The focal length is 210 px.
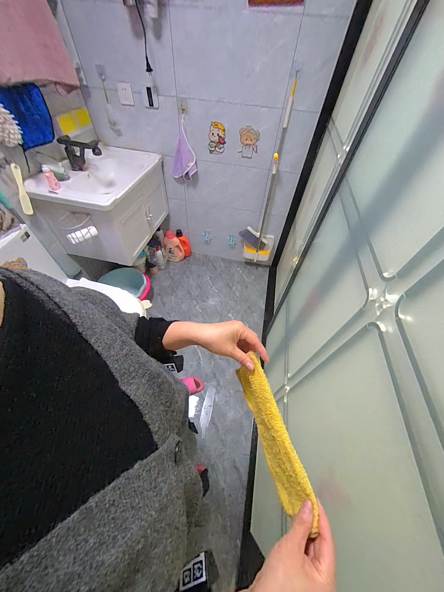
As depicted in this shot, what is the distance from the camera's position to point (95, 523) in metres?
0.161

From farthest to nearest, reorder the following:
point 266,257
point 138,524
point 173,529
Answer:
1. point 266,257
2. point 173,529
3. point 138,524

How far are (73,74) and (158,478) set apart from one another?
1450mm

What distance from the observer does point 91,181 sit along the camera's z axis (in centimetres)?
127.9

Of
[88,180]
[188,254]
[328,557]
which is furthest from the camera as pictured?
[188,254]

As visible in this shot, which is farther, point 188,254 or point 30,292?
point 188,254

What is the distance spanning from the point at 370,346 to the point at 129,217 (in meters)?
1.254

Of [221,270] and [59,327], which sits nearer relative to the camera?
[59,327]

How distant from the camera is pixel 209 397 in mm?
1311

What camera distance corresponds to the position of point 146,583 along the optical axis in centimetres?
16.9

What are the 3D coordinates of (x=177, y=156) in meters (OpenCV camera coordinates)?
(-0.294, -0.912, 1.352)

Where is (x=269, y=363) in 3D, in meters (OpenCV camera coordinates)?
(0.240, 0.341, 1.037)

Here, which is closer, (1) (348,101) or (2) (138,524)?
(2) (138,524)

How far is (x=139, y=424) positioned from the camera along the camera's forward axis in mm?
235

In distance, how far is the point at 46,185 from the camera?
3.223 ft

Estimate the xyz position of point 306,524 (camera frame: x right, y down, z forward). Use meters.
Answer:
(0.109, 0.296, 0.267)

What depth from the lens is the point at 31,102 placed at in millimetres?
770

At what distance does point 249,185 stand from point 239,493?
181.3cm

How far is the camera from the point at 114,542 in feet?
0.530

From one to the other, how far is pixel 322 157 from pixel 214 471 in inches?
69.90

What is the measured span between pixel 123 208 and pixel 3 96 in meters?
0.502

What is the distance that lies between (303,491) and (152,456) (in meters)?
0.226

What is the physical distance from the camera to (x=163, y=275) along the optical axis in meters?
1.897
